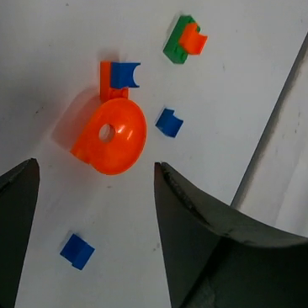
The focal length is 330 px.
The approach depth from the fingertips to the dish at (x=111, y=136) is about 1.7 inches.
